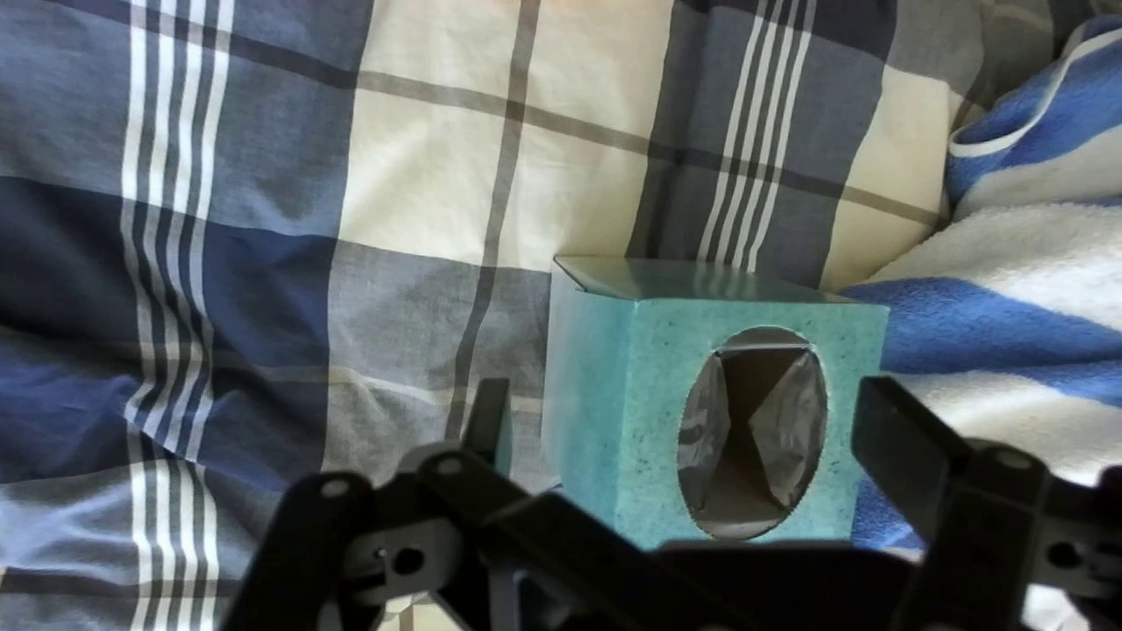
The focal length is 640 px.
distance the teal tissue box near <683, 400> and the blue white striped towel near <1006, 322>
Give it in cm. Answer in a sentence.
Going straight from the teal tissue box near <683, 400> to the blue white striped towel near <1006, 322> covers 24.7 centimeters.
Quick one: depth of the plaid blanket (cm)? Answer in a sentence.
From where the picture was taken, the plaid blanket is about 30.9 centimeters away.
